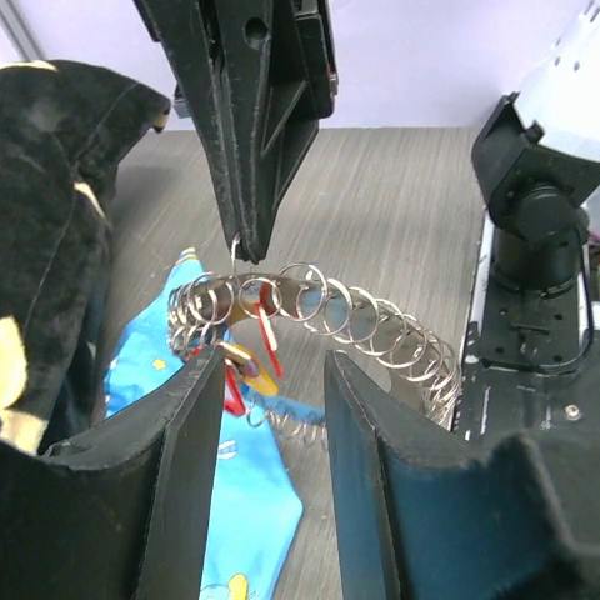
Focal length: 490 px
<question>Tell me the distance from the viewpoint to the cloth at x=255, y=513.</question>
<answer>33.1 cm</answer>
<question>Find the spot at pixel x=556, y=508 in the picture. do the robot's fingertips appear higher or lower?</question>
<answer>higher</answer>
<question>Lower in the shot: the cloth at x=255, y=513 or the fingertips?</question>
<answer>the cloth at x=255, y=513</answer>
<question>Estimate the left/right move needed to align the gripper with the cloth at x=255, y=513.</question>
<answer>1.4 cm to the left</answer>
